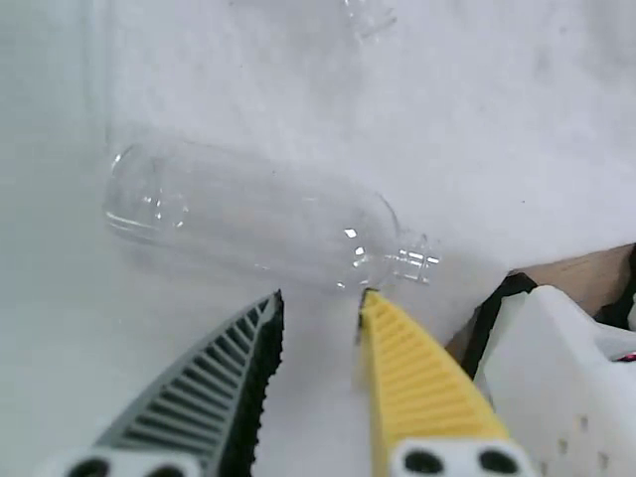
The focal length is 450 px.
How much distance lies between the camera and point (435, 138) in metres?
0.167

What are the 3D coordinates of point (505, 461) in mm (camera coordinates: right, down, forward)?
(32, 38, 77)

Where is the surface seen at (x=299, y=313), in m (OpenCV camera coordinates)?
(-0.009, 0.033, 0.200)

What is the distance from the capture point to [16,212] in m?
0.202

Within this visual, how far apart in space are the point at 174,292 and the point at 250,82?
3.90 inches

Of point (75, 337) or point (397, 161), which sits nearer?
point (397, 161)

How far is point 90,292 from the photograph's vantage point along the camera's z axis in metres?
0.211

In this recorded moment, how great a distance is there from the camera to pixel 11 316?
222 mm

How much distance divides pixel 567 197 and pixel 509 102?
0.139 ft

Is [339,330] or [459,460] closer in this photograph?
[459,460]

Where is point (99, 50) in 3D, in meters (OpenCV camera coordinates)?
(-0.084, -0.073, 0.173)

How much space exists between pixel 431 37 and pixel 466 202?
6.1 cm

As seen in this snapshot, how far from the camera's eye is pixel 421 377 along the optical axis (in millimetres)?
102

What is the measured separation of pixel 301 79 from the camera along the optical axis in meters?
0.166

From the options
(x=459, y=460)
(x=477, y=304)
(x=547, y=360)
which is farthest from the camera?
(x=477, y=304)

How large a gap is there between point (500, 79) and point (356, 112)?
0.168ft

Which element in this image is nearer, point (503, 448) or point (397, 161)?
point (503, 448)

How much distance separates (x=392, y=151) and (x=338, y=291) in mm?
64

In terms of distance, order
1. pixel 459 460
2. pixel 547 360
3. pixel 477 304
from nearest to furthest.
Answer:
1. pixel 459 460
2. pixel 547 360
3. pixel 477 304

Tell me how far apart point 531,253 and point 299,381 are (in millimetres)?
117

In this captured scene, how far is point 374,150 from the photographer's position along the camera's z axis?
17.2cm

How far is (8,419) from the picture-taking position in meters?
0.247

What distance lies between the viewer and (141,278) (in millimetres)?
205
